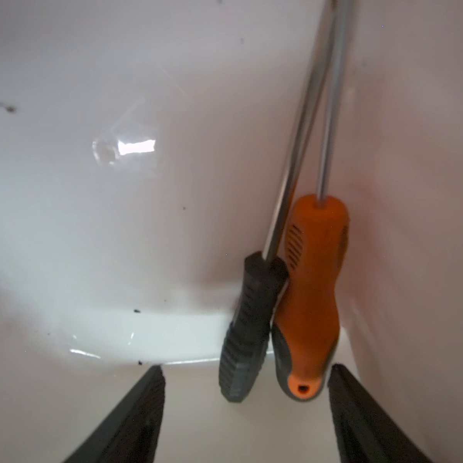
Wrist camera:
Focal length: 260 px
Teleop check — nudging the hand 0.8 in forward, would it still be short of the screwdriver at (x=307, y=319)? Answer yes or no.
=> no
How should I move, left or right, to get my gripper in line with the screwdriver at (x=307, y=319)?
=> right
